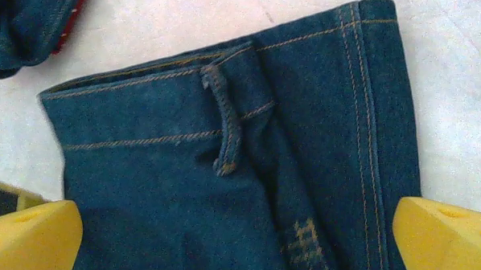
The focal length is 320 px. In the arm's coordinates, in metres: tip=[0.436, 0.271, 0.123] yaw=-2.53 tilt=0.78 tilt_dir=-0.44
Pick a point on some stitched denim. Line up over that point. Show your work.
Stitched denim: at (249, 161)
Where the gripper would land: (313, 189)
Error right in the picture ≈ -0.032 m
Error up in the picture ≈ 0.017 m
Picture right, in the arm's axes = (cos(yaw), sin(yaw)) = (cos(-2.53), sin(-2.53)) = (-0.819, -0.574)
Picture up, in the arm's axes = (-sin(yaw), cos(yaw)) = (0.574, -0.819)
Move = error right × picture right + error up × picture up = -0.032 × (-0.819, -0.574) + 0.017 × (0.574, -0.819) = (0.036, 0.004) m
Goal = tip + move = (0.436, 0.271) + (0.036, 0.004) = (0.472, 0.275) m
Length of the move = √(0.036² + 0.004²) = 0.036 m
Lined up before the move (within 0.02 m)? 0.036 ≥ 0.02, so no
